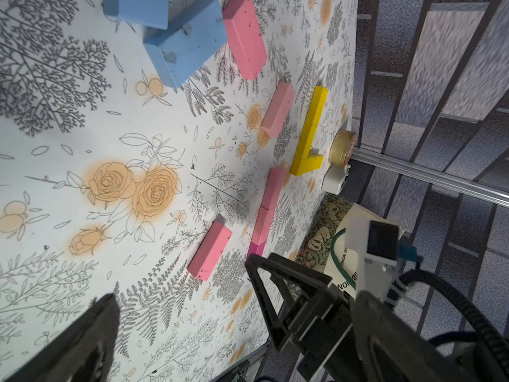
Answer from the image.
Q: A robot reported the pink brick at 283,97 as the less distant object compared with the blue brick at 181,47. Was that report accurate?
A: no
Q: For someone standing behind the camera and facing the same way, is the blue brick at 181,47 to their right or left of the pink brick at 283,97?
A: left
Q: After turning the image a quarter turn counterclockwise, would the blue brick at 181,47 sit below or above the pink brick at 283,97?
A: below
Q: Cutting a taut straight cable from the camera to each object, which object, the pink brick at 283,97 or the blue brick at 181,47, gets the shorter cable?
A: the blue brick
